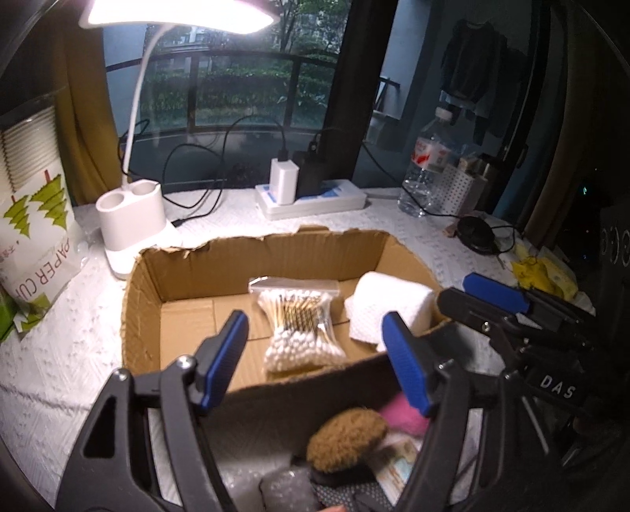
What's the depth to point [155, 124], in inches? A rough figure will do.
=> 13 inches
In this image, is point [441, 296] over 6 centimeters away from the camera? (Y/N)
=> Y
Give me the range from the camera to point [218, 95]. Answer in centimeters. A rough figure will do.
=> 36 centimeters
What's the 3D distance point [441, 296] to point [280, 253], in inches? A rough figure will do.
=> 6 inches
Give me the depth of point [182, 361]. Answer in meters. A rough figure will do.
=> 0.07 meters
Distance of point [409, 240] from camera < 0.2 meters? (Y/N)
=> N
